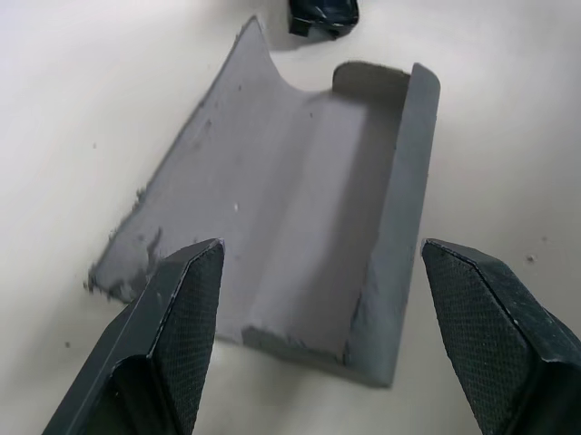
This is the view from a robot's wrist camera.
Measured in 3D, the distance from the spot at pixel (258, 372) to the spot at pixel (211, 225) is 65 mm.
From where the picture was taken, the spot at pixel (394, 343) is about 122 mm away.
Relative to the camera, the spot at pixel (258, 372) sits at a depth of 136 mm.
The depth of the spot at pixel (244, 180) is 176 mm.
